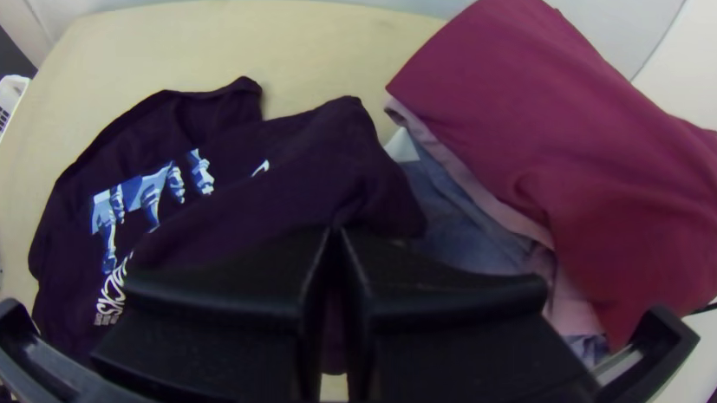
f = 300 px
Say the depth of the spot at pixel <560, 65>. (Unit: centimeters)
It's about 14.0 cm away.
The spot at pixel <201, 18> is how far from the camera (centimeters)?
Roughly 39.3 cm.
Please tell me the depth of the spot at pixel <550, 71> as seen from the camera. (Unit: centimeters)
Close to 14.3 cm.
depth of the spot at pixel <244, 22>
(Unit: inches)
Estimated at 15.2 in.
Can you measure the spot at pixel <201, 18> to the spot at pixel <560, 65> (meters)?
That's roughly 0.530 m.
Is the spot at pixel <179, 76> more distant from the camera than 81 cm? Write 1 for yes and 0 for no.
0
